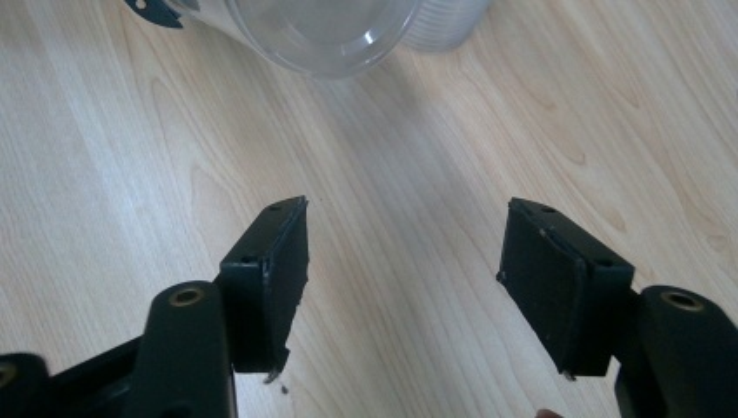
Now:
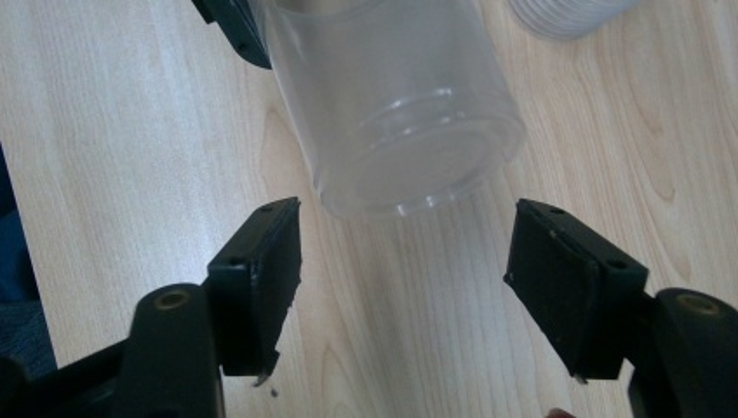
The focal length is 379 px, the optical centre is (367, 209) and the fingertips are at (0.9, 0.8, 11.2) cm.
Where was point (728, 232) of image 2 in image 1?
[645, 180]
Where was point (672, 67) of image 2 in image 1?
[546, 52]
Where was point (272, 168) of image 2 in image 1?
[205, 218]
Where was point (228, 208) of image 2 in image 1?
[170, 265]
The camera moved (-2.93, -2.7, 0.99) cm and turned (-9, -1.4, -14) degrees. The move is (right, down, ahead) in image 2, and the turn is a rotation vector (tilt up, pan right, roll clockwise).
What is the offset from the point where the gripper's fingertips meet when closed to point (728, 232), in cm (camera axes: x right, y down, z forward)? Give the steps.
Match in image 1: (645, 180)
Lens distortion: small
With the camera's turn undone = (645, 180) rotated by (9, 1.4, 14) degrees = (668, 191)
Disparity in x = 668 - 728 = -60 px
Pixels from centre = 668 - 367 = 301 px
Depth = (focal length * move right - pixels from centre * move ahead) / disparity = (379 * (-2.93) - 301 * 0.99) / (-60) = (-1110.47 - 297.99) / (-60) = -1408.46 / (-60) = 23.5 cm
Right of the camera ≈ 22.6 cm
Down from the camera ≈ 1.4 cm
From the fingertips = (right, down, depth) - fingertips = (22.6, 1.4, 23.5) - (0.9, 0.8, 11.2) = (21.7, 0.6, 12.3) cm
Between the fingers? no
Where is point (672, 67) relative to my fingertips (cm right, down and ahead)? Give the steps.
Match in image 1: (546, 52)
Lens distortion: small
With the camera's turn undone = (546, 52) rotated by (9, 1.4, 14) degrees = (614, 30)
Disparity in x = 614 - 672 = -58 px
Pixels from centre = 614 - 367 = 247 px
Depth = (focal length * move right - pixels from centre * move ahead) / disparity = (379 * (-2.93) - 247 * 0.99) / (-58) = (-1110.47 - 244.53) / (-58) = -1355 / (-58) = 23.4 cm
Right of the camera ≈ 19.1 cm
Down from the camera ≈ -8.9 cm
From the fingertips = (right, down, depth) - fingertips = (19.1, -8.9, 23.4) - (0.9, 0.8, 11.2) = (18.2, -9.7, 12.2) cm
Between the fingers? no
